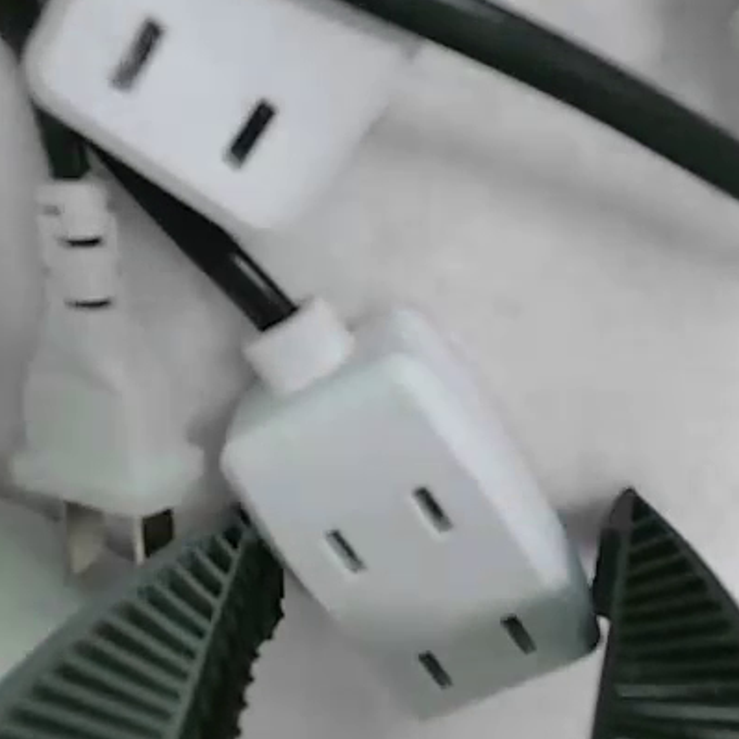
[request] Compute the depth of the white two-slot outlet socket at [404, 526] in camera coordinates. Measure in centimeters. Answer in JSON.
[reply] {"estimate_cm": 10.9}
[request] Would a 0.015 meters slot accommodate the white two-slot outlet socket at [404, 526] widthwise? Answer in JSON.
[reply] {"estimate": false}
